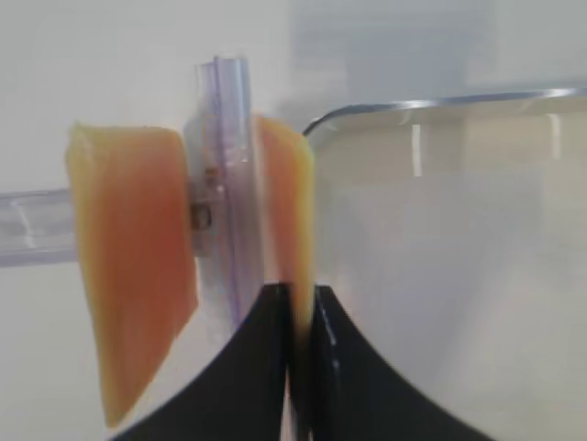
**Question:** Please tell me the depth of the tray at (440, 103) as seen from the camera.
a) 4 inches
b) 8 inches
**Answer:** b) 8 inches

**Question:** What is the distance between the camera and the spot at (29, 254)?
a) 9 inches
b) 3 inches
c) 15 inches
d) 5 inches
**Answer:** a) 9 inches

**Question:** How far from the camera would you say the spot at (61, 255) is?
a) 17 inches
b) 9 inches
c) 63 inches
d) 32 inches
**Answer:** b) 9 inches

**Question:** Could you tell me how far apart the spot at (523, 237) and the spot at (419, 260) really are?
a) 1 inch
b) 2 inches
**Answer:** b) 2 inches

